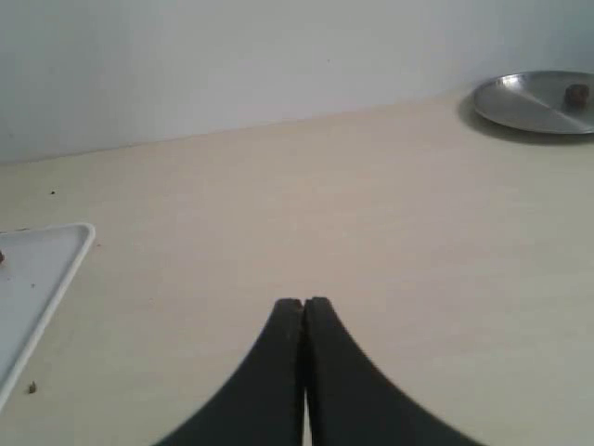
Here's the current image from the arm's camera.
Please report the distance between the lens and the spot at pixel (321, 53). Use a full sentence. From the viewpoint of this photo, the spot at pixel (321, 53) is 618 millimetres away.
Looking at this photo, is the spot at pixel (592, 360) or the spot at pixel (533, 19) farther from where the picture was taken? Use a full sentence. Of the spot at pixel (592, 360) and the spot at pixel (533, 19), the more distant from the viewpoint is the spot at pixel (533, 19).
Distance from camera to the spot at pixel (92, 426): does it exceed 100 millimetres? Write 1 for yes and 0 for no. 1
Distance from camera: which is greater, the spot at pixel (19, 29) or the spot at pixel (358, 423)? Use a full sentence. Of the spot at pixel (19, 29) and the spot at pixel (358, 423), the more distant from the viewpoint is the spot at pixel (19, 29).
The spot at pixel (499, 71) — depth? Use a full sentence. The spot at pixel (499, 71) appears at a camera distance of 661 millimetres.
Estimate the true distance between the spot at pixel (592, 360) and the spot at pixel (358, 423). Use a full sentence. The real-world distance between the spot at pixel (592, 360) and the spot at pixel (358, 423) is approximately 300 millimetres.
